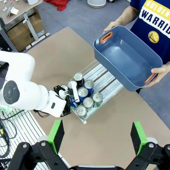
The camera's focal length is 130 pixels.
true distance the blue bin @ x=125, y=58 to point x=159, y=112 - 136cm
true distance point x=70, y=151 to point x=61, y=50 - 67cm
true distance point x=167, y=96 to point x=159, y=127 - 123cm
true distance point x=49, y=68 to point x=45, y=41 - 26cm
